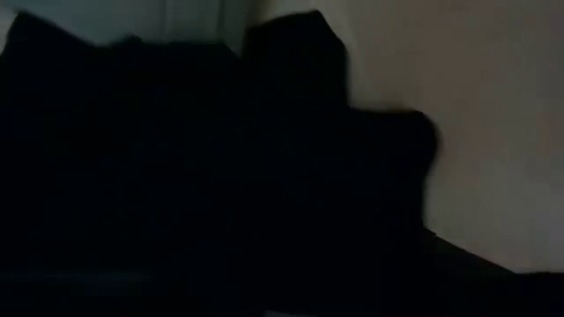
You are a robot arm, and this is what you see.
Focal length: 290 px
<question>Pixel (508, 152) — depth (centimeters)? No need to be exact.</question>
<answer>12</answer>
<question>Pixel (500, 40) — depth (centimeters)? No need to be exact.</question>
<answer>11</answer>
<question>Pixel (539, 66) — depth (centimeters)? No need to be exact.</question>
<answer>11</answer>
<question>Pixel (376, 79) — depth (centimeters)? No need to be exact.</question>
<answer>12</answer>
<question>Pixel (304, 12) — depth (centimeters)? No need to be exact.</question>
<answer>11</answer>
